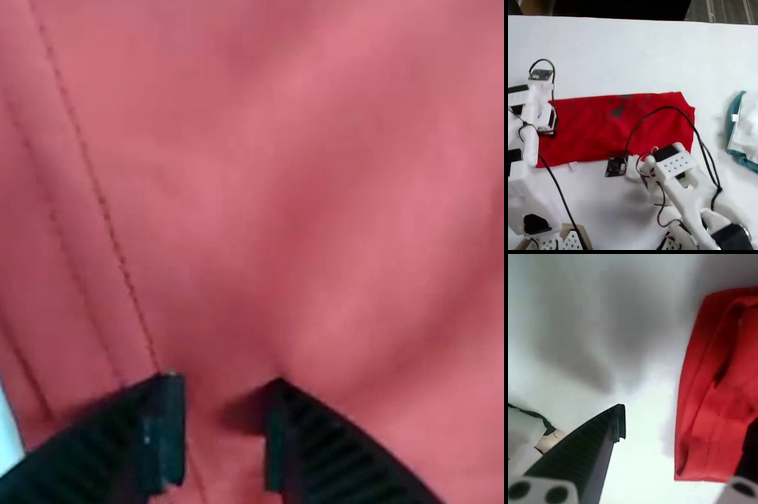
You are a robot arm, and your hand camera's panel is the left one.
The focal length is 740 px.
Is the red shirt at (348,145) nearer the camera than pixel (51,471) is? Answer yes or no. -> no
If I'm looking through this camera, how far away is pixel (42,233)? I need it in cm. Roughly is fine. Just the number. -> 11
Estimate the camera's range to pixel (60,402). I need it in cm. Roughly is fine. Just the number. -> 12
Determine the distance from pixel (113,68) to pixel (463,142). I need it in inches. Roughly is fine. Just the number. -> 2
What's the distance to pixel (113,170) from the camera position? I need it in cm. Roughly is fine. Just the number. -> 11
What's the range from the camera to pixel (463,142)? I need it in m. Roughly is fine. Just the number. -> 0.13
